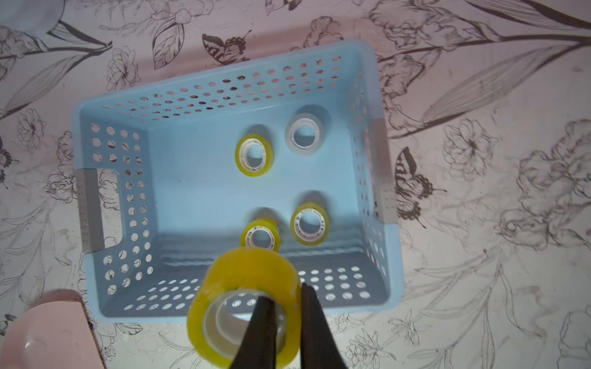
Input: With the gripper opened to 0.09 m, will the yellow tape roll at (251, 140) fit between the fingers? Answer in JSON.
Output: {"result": true}
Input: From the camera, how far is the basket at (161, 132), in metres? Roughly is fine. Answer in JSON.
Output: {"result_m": 0.29}
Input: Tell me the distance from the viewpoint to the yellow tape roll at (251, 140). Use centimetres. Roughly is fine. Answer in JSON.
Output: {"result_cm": 25}
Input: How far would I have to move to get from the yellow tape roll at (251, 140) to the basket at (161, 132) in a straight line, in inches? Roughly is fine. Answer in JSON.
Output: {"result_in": 5}
